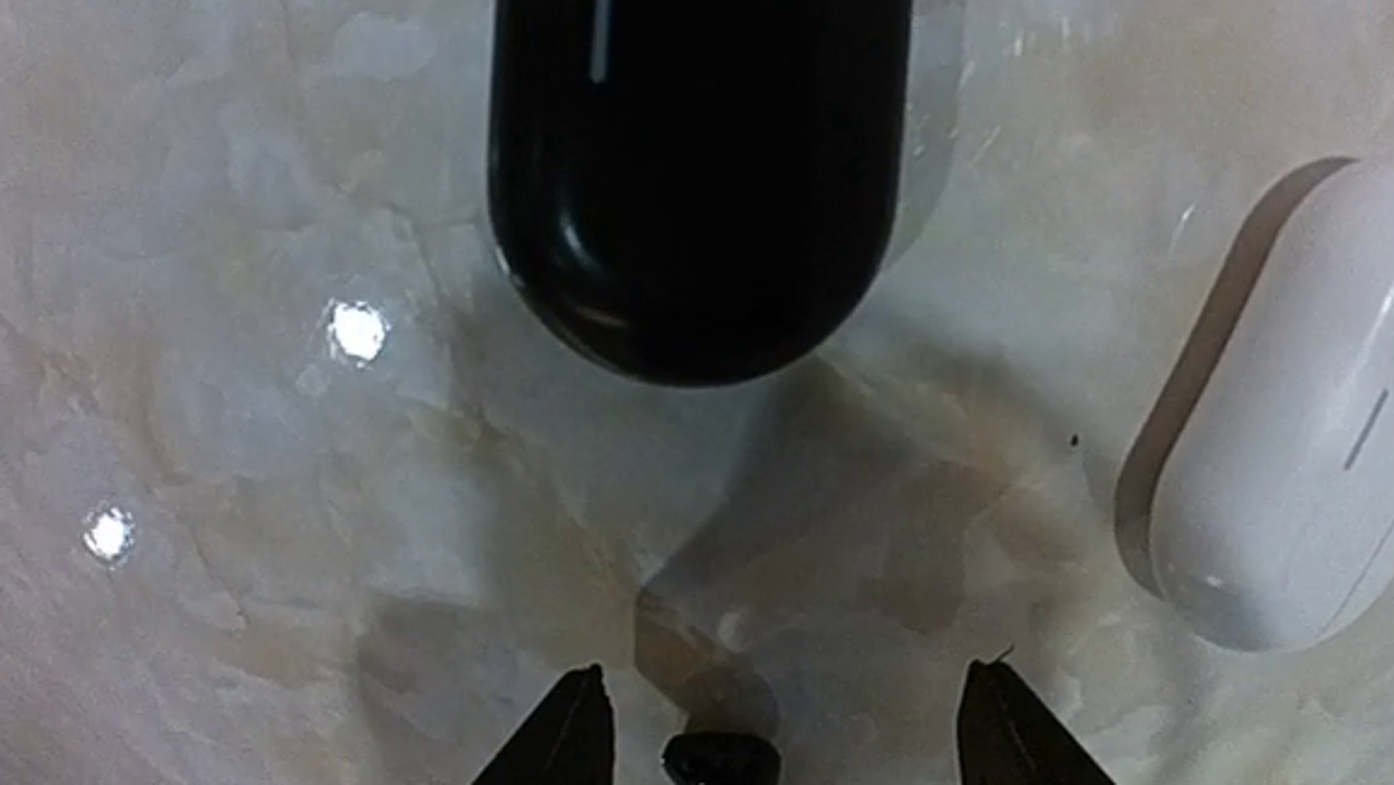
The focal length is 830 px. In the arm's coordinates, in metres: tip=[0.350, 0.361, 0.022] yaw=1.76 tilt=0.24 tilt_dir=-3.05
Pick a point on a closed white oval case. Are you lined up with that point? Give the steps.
Closed white oval case: pixel (1327, 409)
Where the gripper would land: (783, 654)
Gap right in the picture ≈ 0.061 m
Gap up in the picture ≈ 0.039 m
Picture right, in the arm's axes = (cos(yaw), sin(yaw)) = (cos(1.76), sin(1.76)) = (-0.188, 0.982)
Picture up, in the arm's axes = (-sin(yaw), cos(yaw)) = (-0.982, -0.188)
Move = gap right × picture right + gap up × picture up = 0.061 × (-0.188, 0.982) + 0.039 × (-0.982, -0.188) = (-0.050, 0.053) m
New position = tip + move = (0.350, 0.361) + (-0.050, 0.053) = (0.300, 0.414) m
Distance to move = √((-0.050)² + 0.053²) = 0.073 m
Lined up (within 0.02 m)? 0.073 ≥ 0.02, so no
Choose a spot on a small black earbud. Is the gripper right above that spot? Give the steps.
Small black earbud: pixel (723, 771)
Where the gripper would land: (783, 654)
Gap right in the picture ≈ -0.009 m
Gap up in the picture ≈ -0.016 m
Picture right, in the arm's axes = (cos(yaw), sin(yaw)) = (cos(1.76), sin(1.76)) = (-0.188, 0.982)
Picture up, in the arm's axes = (-sin(yaw), cos(yaw)) = (-0.982, -0.188)
Move = gap right × picture right + gap up × picture up = -0.009 × (-0.188, 0.982) + (-0.016) × (-0.982, -0.188) = (0.017, -0.006) m
New position = tip + move = (0.350, 0.361) + (0.017, -0.006) = (0.367, 0.355) m
Distance to move = √(0.017² + (-0.006)²) = 0.018 m
Lined up (within 0.02 m)? 0.018 < 0.02, so yes
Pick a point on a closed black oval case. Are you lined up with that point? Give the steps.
Closed black oval case: pixel (701, 35)
Where the gripper would land: (783, 654)
Gap right in the picture ≈ -0.007 m
Gap up in the picture ≈ 0.078 m
Picture right, in the arm's axes = (cos(yaw), sin(yaw)) = (cos(1.76), sin(1.76)) = (-0.188, 0.982)
Picture up, in the arm's axes = (-sin(yaw), cos(yaw)) = (-0.982, -0.188)
Move = gap right × picture right + gap up × picture up = -0.007 × (-0.188, 0.982) + 0.078 × (-0.982, -0.188) = (-0.075, -0.022) m
New position = tip + move = (0.350, 0.361) + (-0.075, -0.022) = (0.275, 0.339) m
Distance to move = √((-0.075)² + (-0.022)²) = 0.078 m
Lined up (within 0.02 m)? 0.078 ≥ 0.02, so no
